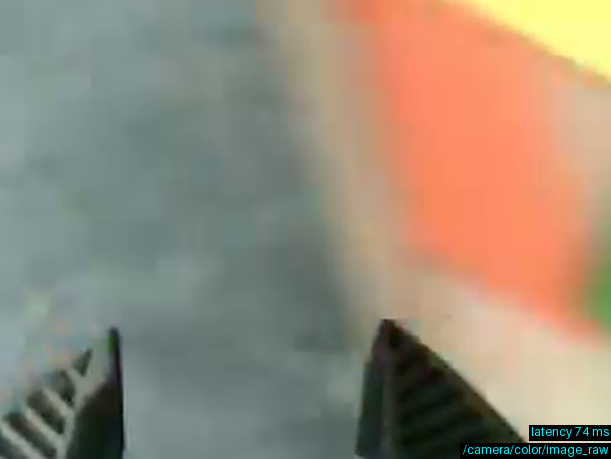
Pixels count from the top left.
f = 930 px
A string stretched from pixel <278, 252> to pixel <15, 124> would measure 5.1 centimeters.
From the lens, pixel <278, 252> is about 16.1 centimeters away.
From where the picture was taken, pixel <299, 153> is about 16.2 centimeters away.
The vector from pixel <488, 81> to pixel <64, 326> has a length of 8.2 centimeters.
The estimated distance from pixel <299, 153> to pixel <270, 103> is 1.0 centimeters.
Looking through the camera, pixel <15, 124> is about 16.0 centimeters away.
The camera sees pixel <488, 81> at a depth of 15.6 centimeters.
